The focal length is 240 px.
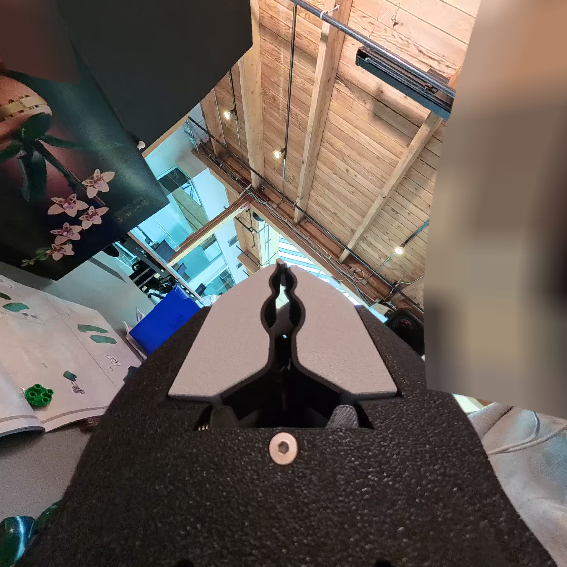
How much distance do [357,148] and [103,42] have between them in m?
3.25

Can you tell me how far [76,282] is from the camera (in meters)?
0.39

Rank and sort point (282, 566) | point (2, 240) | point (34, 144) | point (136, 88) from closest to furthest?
1. point (282, 566)
2. point (34, 144)
3. point (2, 240)
4. point (136, 88)

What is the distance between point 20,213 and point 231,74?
465.8 centimetres

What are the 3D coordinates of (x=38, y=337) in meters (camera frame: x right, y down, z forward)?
(-0.217, 0.048, 0.211)

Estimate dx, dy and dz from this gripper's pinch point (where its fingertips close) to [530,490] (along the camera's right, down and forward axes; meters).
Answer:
(0.196, 0.174, 0.045)

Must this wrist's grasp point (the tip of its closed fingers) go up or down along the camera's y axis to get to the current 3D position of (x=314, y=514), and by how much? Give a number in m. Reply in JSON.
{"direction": "down", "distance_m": 0.049}

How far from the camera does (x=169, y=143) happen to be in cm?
487.5

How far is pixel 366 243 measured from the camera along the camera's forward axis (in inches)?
160.52

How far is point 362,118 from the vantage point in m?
2.68

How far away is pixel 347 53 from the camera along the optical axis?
2344mm

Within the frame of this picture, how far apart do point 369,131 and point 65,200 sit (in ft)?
10.53

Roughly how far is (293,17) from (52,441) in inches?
143.70

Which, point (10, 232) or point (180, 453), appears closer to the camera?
point (180, 453)

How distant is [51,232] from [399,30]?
2.86m

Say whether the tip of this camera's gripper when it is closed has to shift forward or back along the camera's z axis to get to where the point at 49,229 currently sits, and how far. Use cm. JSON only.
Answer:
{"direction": "forward", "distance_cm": 12.7}

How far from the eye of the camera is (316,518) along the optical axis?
0.04 metres

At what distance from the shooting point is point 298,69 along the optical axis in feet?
9.34

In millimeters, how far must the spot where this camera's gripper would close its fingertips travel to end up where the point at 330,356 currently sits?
78

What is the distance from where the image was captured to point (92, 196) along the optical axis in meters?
0.28

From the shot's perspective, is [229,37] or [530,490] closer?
[530,490]

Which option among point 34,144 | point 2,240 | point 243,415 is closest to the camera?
point 243,415

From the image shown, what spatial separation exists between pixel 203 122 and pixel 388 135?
401.4 centimetres

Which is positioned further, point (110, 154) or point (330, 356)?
point (110, 154)

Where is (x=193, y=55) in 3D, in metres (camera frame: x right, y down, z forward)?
(-0.155, -0.395, 0.412)

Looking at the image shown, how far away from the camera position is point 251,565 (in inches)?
1.44

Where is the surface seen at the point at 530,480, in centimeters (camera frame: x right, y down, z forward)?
(20.3, 16.2, 19.5)
